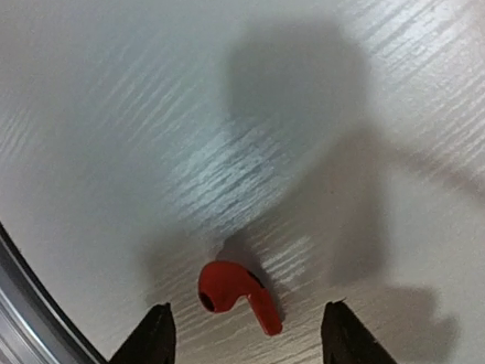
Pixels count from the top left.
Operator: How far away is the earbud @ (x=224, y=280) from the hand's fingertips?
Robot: 0.014 meters
